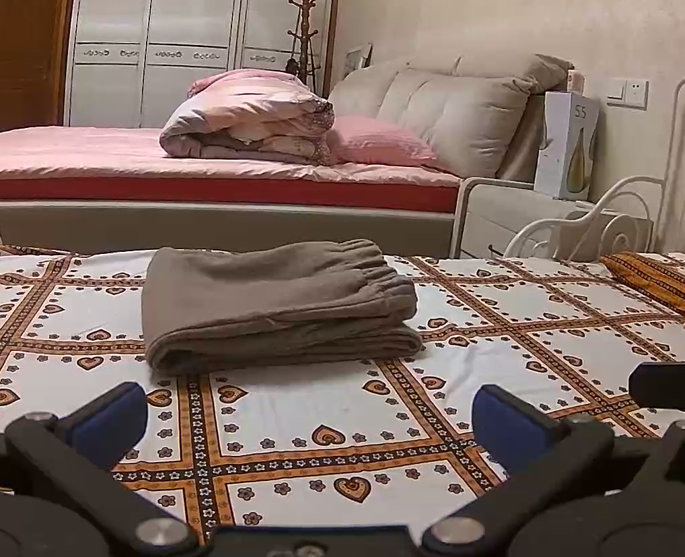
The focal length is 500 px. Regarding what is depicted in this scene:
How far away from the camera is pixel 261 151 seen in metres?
1.524

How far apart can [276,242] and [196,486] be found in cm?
109.8

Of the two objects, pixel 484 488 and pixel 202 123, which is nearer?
pixel 484 488

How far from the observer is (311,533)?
0.200 feet

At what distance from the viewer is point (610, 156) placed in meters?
1.411

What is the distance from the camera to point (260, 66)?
3835mm

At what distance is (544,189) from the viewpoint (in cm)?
152.9

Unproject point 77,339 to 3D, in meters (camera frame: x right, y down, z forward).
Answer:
(-0.277, 0.066, 0.473)

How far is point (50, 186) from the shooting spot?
118.7cm

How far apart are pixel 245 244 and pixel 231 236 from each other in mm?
46

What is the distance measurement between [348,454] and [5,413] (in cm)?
28.2

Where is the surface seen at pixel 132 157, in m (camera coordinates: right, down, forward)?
(-0.649, -0.377, 1.434)

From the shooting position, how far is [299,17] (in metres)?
3.728

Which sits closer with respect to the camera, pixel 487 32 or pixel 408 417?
pixel 408 417

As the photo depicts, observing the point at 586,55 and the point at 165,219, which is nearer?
the point at 165,219

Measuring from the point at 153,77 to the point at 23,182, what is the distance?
113.01 inches

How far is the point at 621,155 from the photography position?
4.487ft
